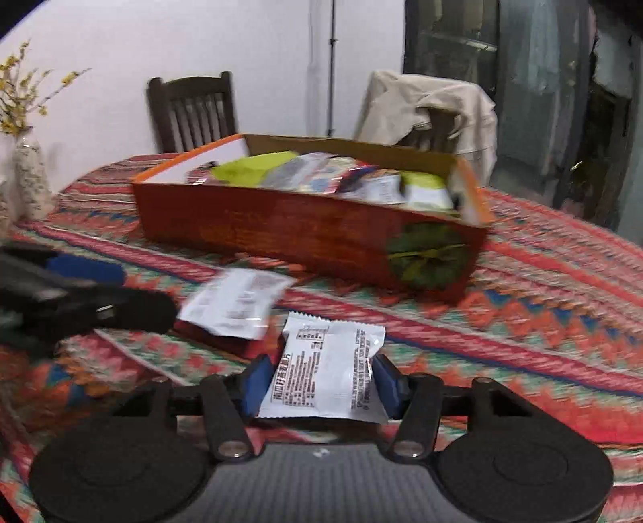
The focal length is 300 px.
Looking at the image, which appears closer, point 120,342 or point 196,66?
point 120,342

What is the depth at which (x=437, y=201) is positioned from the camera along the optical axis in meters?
0.261

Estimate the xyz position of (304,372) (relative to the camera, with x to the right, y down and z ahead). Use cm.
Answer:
(-0.8, 3.7, 13.2)

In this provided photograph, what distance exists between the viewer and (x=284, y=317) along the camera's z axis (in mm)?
195

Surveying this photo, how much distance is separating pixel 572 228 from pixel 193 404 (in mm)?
544

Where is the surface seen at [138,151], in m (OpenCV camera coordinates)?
(-0.533, -0.404, 0.679)

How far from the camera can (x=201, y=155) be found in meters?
0.326

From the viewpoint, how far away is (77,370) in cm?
14.7

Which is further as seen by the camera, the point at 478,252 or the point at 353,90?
the point at 353,90

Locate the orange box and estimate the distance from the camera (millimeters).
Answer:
(314, 237), 210 millimeters

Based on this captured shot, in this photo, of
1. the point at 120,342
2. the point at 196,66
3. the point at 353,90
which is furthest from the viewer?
the point at 353,90

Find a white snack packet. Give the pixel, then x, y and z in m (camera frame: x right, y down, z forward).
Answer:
(328, 372), at (0.003, 0.037, 0.132)

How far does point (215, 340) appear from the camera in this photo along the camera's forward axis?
177 millimetres

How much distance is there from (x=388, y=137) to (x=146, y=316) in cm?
108.6

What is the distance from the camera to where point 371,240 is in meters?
0.197

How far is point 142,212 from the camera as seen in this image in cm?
25.2

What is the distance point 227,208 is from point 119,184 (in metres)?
0.426

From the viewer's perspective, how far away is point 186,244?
26.0 cm

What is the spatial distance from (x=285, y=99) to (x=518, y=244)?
138.3 centimetres
